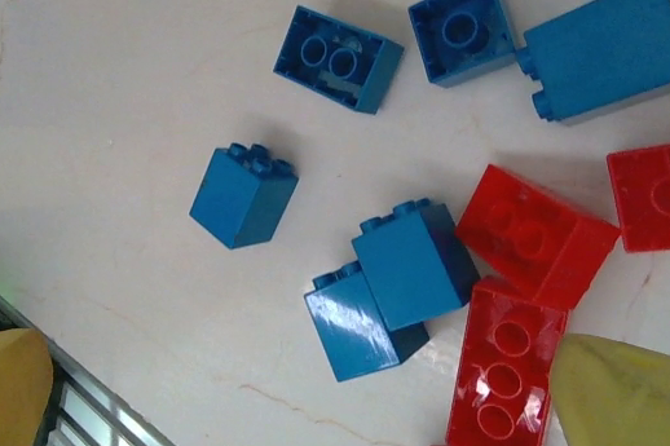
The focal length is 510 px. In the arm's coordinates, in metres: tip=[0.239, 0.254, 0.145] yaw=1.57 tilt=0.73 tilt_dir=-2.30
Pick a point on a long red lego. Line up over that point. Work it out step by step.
Long red lego: at (498, 418)
Going straight down, the gripper lands at: (469, 265)
Gap right in the picture ≈ 0.011 m
Gap up in the picture ≈ -0.054 m
Picture right, in the arm's axes = (cos(yaw), sin(yaw)) = (cos(1.57), sin(1.57)) = (0.001, 1.000)
Picture up, in the arm's axes = (-sin(yaw), cos(yaw)) = (-1.000, 0.001)
Move = gap right * picture right + gap up * picture up = 0.011 * (0.001, 1.000) + (-0.054) * (-1.000, 0.001) = (0.054, 0.011) m
Target = tip + move = (0.239, 0.254) + (0.054, 0.011) = (0.293, 0.265) m
Distance to move = sqrt(0.054^2 + 0.011^2) = 0.055 m
Lined up to begin with (within 0.02 m)? 0.055 >= 0.02, so no
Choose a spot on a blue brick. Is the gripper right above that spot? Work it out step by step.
Blue brick: at (335, 58)
Going straight down, the gripper lands at: (469, 265)
Gap right in the picture ≈ -0.055 m
Gap up in the picture ≈ 0.083 m
Picture right, in the arm's axes = (cos(yaw), sin(yaw)) = (cos(1.57), sin(1.57)) = (0.001, 1.000)
Picture up, in the arm's axes = (-sin(yaw), cos(yaw)) = (-1.000, 0.001)
Move = gap right * picture right + gap up * picture up = -0.055 * (0.001, 1.000) + 0.083 * (-1.000, 0.001) = (-0.083, -0.055) m
Target = tip + move = (0.239, 0.254) + (-0.083, -0.055) = (0.156, 0.199) m
Distance to move = sqrt((-0.083)^2 + (-0.055)^2) = 0.100 m
Lined up (within 0.02 m)? 0.100 >= 0.02, so no
